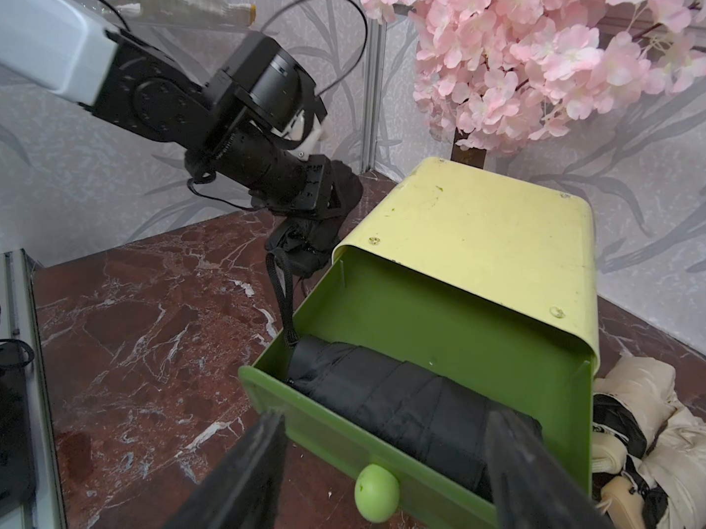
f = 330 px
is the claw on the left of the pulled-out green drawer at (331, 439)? No
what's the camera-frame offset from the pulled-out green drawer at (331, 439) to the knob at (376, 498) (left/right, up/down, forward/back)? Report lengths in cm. 2.5 cm right / 1.8 cm down / 1.6 cm back
